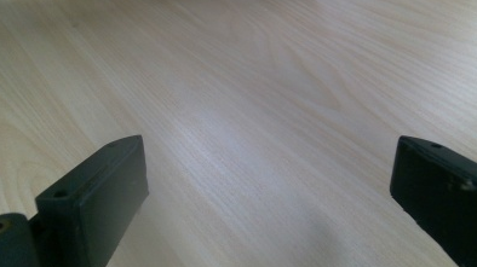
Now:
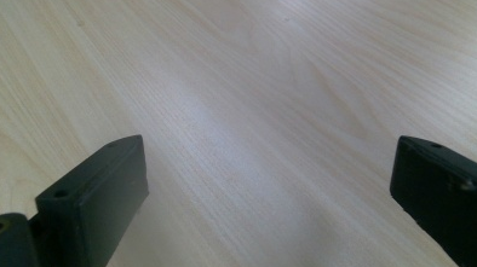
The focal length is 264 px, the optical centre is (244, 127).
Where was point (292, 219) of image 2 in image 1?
[273, 181]
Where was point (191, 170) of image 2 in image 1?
[180, 145]
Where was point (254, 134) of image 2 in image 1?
[237, 111]
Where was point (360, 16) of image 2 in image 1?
[333, 3]
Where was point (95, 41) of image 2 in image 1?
[88, 39]
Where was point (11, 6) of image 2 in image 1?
[10, 13]
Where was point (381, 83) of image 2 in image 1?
[353, 61]
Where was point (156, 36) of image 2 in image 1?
[145, 32]
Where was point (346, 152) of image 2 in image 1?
[322, 122]
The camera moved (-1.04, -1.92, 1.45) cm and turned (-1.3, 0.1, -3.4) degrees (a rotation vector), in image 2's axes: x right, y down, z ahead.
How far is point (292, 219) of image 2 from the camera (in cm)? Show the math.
Same point in image 1: (273, 181)
Lens distortion: small
Without the rotation = (273, 181) rotated by (1.3, -0.1, 3.4) degrees = (269, 176)
Parallax in y = 176 - 219 = -43 px
Pixels from centre = 176 - 127 = 49 px
Depth = (focal length * move down - pixels from centre * move ahead) / parallax = (264 * (-1.92) - 49 * 1.45) / (-43) = (-506.88 - 71.05) / (-43) = -577.93 / (-43) = 13.4 cm
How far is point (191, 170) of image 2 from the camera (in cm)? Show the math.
Same point in image 1: (180, 145)
Lens distortion: small
Without the rotation = (180, 145) rotated by (1.3, -0.1, 3.4) degrees = (179, 135)
Parallax in y = 135 - 170 = -35 px
Pixels from centre = 135 - 127 = 8 px
Depth = (focal length * move down - pixels from centre * move ahead) / parallax = (264 * (-1.92) - 8 * 1.45) / (-35) = (-506.88 - 11.6) / (-35) = -518.48 / (-35) = 14.8 cm
